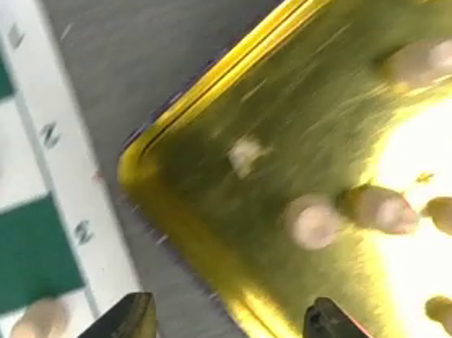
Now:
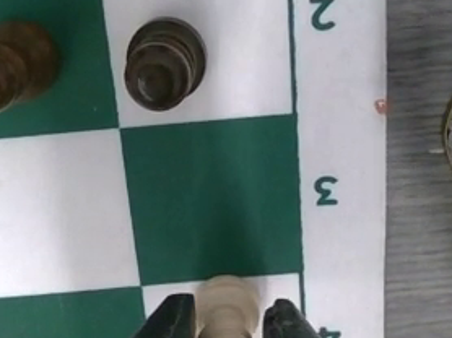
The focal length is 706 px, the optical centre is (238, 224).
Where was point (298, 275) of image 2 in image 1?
[84, 288]
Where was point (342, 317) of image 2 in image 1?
hidden
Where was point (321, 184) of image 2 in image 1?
[80, 227]
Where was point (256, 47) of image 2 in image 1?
[21, 162]
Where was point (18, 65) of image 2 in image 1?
out of view
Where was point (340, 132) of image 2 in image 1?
[80, 195]
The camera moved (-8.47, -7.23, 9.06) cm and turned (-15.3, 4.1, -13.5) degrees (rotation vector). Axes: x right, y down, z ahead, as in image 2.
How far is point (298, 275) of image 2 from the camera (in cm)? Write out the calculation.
In image 1: (84, 288)
Lens distortion: small
Without the rotation = (84, 288) rotated by (15.3, -4.1, 13.5) degrees = (38, 53)
Parallax in x = 38 - 298 = -260 px
Pixels from centre = 38 - 238 = -200 px
Depth = (focal length × move right - pixels from centre × move ahead) / parallax = (706 × (-8.47) - (-200) × 9.06) / (-260) = (-5979.82 - (-1812)) / (-260) = -4167.82 / (-260) = 16.0 cm
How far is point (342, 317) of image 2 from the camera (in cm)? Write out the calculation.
In image 1: hidden, so can't triangulate
Depth ≈ 16.4 cm
